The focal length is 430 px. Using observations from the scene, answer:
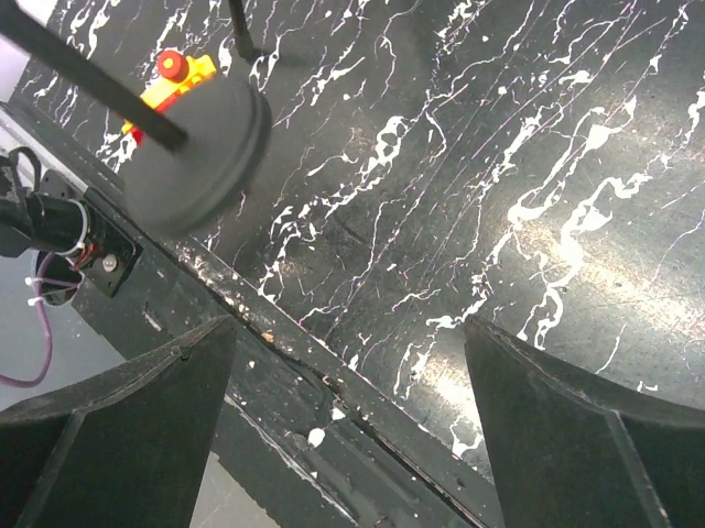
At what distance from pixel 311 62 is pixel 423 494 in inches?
15.51

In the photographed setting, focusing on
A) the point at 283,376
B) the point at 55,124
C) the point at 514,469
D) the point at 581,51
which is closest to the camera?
the point at 514,469

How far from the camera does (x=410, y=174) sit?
36.3cm

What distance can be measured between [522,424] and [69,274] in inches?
22.27

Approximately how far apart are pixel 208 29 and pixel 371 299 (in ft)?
1.152

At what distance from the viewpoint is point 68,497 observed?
0.064 m

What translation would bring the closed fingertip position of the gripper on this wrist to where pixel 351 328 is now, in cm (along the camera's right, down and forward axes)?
(0.1, 3.1, 21.9)

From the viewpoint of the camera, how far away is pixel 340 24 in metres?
0.403

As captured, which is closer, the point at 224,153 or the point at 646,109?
the point at 224,153

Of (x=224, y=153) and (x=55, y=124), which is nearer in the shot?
(x=224, y=153)

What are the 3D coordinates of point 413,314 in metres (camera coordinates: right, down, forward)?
(0.049, 0.037, 0.350)

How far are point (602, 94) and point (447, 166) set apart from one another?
12.1 cm

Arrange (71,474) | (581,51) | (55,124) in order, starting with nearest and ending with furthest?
(71,474) → (581,51) → (55,124)

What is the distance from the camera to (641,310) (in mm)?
290

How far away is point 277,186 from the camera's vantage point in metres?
0.412

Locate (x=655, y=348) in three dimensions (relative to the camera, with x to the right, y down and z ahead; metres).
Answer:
(0.202, 0.053, 0.284)

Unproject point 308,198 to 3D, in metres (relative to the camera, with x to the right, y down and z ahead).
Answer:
(-0.040, -0.064, 0.397)

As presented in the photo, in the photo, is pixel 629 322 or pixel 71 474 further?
pixel 629 322

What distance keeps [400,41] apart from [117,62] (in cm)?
36.1

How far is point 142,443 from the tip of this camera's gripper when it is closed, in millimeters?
77

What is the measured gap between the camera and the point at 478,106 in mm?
347

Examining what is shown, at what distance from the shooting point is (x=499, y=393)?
11.4 centimetres

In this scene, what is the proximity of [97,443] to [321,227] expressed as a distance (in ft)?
1.071

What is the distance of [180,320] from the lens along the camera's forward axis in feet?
1.454

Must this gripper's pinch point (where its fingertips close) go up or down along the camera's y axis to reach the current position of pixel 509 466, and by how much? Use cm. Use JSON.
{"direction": "down", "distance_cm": 3.0}

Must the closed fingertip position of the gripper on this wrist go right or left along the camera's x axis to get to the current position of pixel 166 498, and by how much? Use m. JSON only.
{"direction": "left", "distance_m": 0.040}

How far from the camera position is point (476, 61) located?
0.351 m
